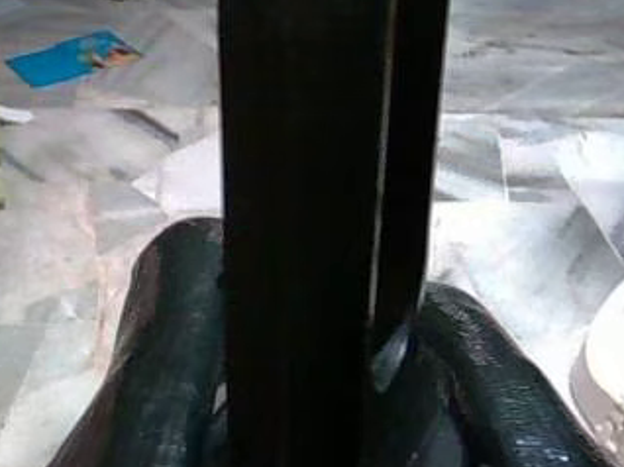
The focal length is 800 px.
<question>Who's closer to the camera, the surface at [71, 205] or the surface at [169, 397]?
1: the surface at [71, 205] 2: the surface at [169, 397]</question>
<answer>2</answer>
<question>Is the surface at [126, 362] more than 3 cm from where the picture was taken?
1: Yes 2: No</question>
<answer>1</answer>
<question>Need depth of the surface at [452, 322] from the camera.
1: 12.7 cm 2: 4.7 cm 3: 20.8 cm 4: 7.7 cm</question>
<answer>4</answer>
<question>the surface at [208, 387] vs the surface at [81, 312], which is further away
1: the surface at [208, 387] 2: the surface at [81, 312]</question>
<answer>2</answer>
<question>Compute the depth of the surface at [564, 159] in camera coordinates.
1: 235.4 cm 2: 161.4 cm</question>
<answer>2</answer>
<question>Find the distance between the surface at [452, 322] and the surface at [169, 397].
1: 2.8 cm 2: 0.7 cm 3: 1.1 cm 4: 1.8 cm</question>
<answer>1</answer>
